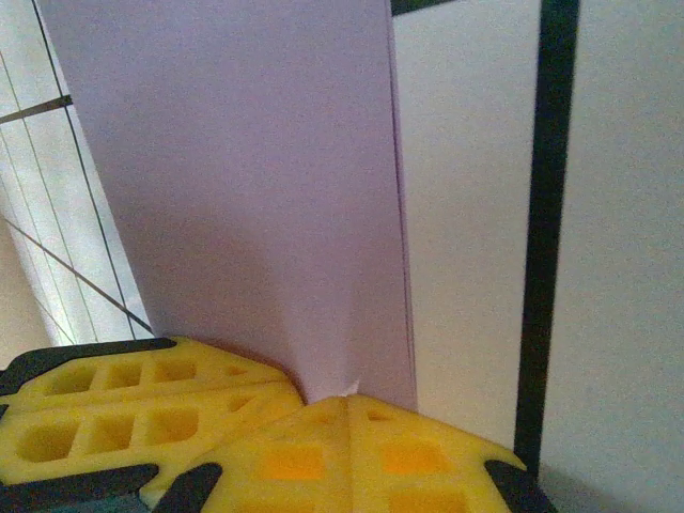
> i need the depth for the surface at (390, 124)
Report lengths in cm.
Approximately 6 centimeters.
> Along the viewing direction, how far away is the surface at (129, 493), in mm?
Approximately 72 millimeters.
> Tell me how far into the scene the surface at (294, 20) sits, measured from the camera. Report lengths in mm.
Approximately 65 millimeters.
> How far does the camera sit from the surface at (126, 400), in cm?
Approximately 9 centimeters.
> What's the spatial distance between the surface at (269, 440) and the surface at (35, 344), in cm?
Approximately 68 centimeters.
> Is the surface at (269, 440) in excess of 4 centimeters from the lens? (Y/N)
Y.
